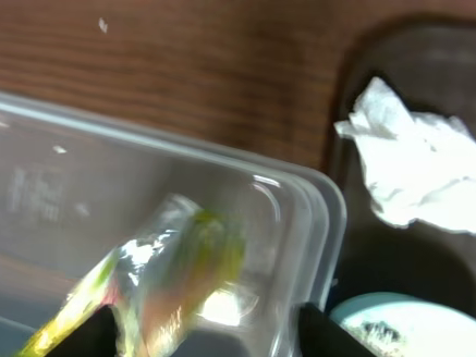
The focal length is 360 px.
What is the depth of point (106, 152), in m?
0.258
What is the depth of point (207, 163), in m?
0.248
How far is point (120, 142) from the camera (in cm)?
25.6
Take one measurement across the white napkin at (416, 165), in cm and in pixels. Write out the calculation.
Physical size: about 11.3 cm
Opposite edges: (361, 94), (469, 233)
Apparent size = sqrt((469 - 361)^2 + (233 - 94)^2) = 176 px
